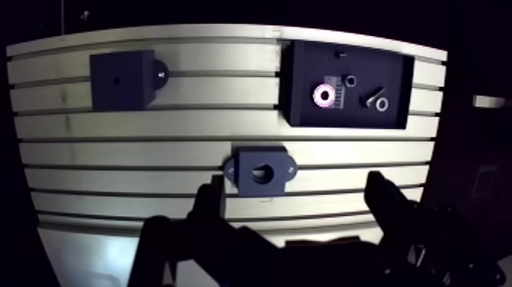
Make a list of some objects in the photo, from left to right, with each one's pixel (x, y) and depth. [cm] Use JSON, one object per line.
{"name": "dark block with hole", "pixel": [120, 81], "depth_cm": 34.3}
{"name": "dark plastic block", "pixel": [278, 168], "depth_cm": 45.2}
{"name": "dark block with hole", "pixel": [323, 85], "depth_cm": 42.6}
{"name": "white ring", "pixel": [323, 104], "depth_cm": 43.1}

